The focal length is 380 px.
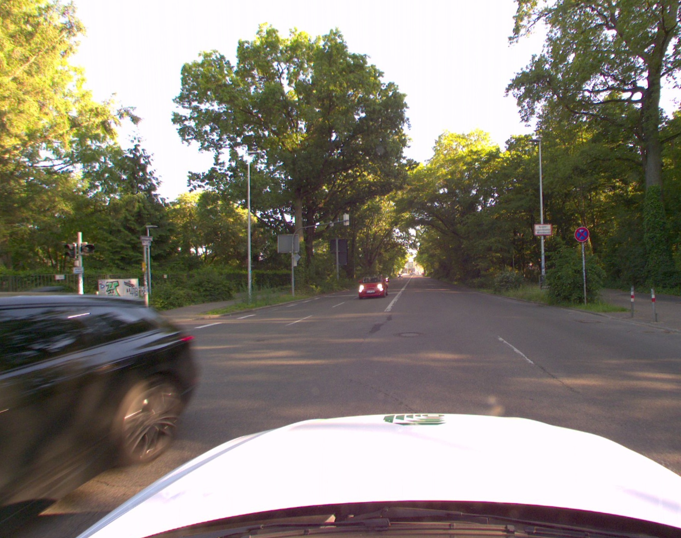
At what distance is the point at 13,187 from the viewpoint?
72.2ft

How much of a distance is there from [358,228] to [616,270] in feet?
128

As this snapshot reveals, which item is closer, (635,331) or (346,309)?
(635,331)

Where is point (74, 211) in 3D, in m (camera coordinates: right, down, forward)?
(-14.39, -3.14, 24.07)

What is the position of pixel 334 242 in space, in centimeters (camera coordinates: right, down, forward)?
(-35, -315, 4541)

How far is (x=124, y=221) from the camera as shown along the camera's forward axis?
2823cm

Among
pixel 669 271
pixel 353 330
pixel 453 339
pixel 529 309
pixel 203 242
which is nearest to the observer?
pixel 453 339

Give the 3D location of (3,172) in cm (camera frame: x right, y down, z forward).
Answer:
(-1605, -463, 2181)

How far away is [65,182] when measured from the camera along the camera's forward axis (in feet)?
77.9

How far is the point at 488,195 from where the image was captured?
108 ft

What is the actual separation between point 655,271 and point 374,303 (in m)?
15.3

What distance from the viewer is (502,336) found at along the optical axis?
27.3ft

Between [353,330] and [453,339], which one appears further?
[353,330]

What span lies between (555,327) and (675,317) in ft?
13.5

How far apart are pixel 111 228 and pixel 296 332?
72.5 feet

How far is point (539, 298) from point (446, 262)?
4347cm

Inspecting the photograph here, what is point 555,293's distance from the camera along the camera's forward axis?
592 inches

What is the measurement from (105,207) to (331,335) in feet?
65.2

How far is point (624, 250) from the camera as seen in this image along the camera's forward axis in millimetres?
20069

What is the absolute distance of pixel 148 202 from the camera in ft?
98.8

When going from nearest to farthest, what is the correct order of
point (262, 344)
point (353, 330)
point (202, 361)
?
point (202, 361), point (262, 344), point (353, 330)

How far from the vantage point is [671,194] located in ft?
56.9

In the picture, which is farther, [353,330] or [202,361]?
[353,330]
